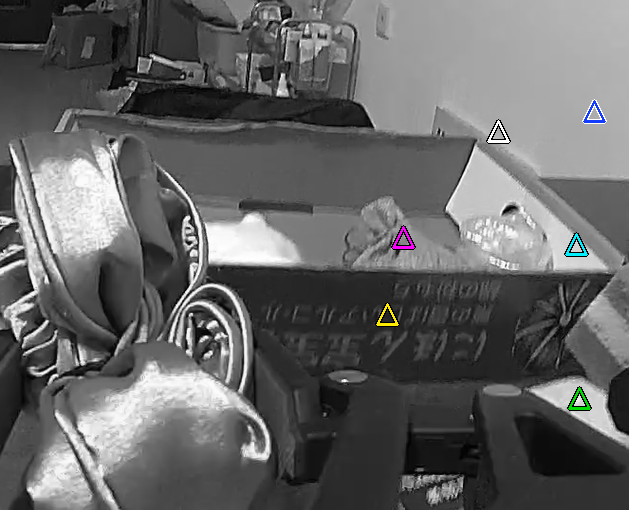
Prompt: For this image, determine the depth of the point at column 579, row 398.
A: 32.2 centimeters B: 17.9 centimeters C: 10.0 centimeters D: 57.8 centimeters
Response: A

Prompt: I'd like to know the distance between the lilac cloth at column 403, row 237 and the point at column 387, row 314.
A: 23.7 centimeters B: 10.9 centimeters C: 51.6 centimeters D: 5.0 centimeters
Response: B

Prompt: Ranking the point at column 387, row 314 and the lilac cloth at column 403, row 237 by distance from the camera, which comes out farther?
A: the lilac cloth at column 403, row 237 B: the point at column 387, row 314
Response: A

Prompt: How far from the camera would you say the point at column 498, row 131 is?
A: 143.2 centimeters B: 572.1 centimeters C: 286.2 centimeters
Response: A

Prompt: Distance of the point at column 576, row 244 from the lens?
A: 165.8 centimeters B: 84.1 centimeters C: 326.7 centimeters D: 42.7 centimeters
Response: D

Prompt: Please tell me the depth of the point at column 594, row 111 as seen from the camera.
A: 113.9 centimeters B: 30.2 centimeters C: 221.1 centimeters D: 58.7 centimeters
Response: A

